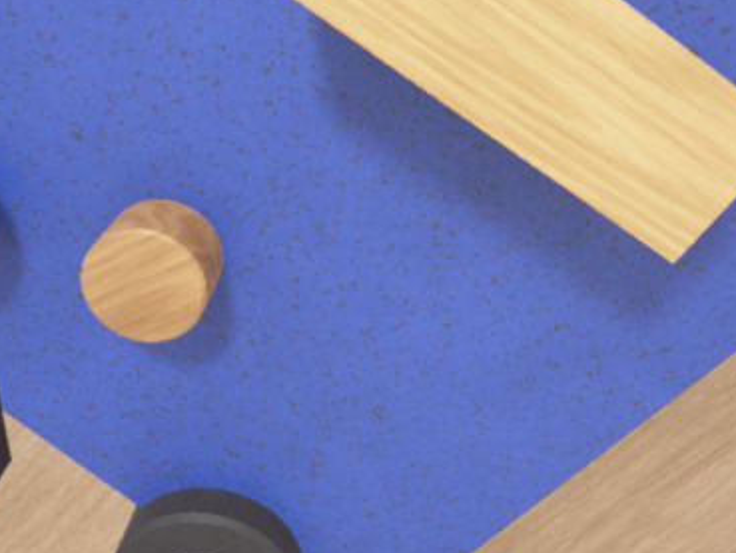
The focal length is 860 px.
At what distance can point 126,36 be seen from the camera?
316mm

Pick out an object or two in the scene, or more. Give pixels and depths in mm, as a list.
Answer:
- cylinder [152, 270]: 321 mm
- block [531, 48]: 251 mm

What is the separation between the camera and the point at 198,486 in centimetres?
40.7

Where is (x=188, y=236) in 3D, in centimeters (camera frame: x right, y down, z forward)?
(-6.8, -1.5, 32.5)

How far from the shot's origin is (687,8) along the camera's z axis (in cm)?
30.2

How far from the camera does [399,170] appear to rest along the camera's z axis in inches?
13.13

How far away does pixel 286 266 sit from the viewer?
354 mm

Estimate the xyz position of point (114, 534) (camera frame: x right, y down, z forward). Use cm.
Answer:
(-39.9, 40.4, 136.7)

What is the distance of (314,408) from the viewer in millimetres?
384

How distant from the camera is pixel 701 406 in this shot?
1.21 m

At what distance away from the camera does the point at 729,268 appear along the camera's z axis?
1.130ft
